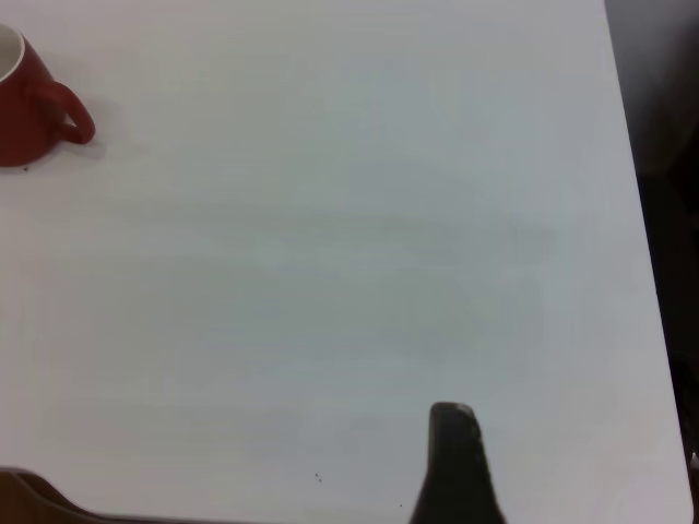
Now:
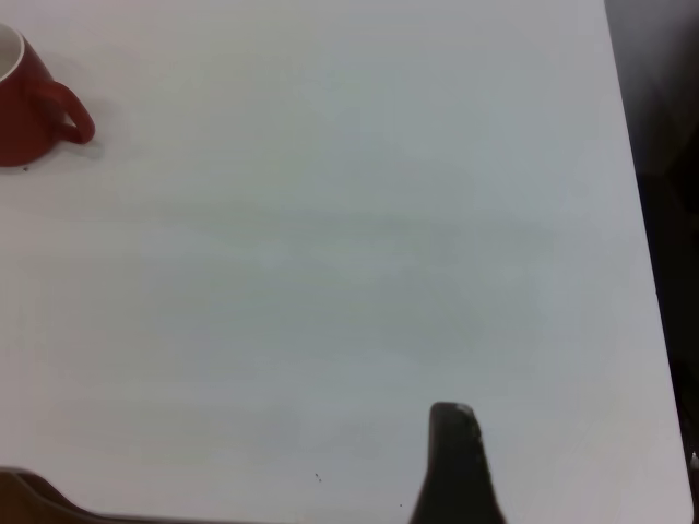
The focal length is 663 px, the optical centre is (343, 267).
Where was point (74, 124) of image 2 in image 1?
[74, 124]
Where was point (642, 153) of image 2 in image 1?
[643, 153]
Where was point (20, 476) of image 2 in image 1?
[20, 476]
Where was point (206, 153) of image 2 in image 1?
[206, 153]
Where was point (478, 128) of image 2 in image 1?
[478, 128]
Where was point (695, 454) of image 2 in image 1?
[695, 454]
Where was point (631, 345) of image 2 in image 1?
[631, 345]
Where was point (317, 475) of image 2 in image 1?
[316, 475]
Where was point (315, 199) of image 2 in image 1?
[314, 199]
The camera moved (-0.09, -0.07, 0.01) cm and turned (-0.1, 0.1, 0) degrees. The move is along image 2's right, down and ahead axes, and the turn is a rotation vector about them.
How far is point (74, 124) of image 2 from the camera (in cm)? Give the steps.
In image 1: (74, 124)
Lens distortion: small
With the camera's turn undone = (74, 124) rotated by (0.1, -0.1, 0) degrees = (73, 123)
Parallax in x = 73 − 74 = -1 px, too small to triangulate
Estimated depth ≈ 56.7 cm
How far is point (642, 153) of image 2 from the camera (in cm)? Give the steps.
In image 1: (643, 153)
Lens distortion: small
With the camera's turn undone = (643, 153) rotated by (0.1, -0.1, 0) degrees = (642, 152)
Parallax in y = 152 − 153 = -1 px, too small to triangulate
Estimated depth ≈ 118.9 cm
